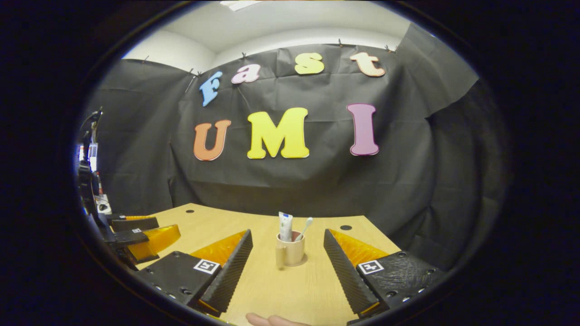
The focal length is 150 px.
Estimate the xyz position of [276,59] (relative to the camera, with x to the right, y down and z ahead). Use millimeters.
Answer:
(-113, -922, 808)

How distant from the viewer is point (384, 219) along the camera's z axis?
61.8cm

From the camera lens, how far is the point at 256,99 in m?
0.836

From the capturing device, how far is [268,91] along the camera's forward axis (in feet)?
2.691

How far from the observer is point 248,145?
84.2 cm

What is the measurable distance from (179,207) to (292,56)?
4.796 ft

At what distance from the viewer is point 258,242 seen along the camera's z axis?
0.439m

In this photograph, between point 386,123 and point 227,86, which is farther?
point 227,86

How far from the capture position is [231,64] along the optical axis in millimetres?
898

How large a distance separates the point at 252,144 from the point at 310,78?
1.967 feet

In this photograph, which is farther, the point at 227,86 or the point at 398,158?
the point at 227,86

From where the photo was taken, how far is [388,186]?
62.3 centimetres

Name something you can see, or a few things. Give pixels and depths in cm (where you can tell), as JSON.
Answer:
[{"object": "white toothpaste tube", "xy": [285, 225], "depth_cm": 33.2}, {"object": "light wooden desktop", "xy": [290, 290]}, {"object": "beige handled ceramic cup", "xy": [290, 251], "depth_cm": 31.5}]

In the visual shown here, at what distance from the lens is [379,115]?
60.9 centimetres

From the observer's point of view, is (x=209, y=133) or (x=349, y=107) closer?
(x=349, y=107)

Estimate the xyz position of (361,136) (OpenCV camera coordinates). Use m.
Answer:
(0.337, -0.165, 0.639)

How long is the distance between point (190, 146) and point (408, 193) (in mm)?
1508

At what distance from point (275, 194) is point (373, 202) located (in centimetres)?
53.4
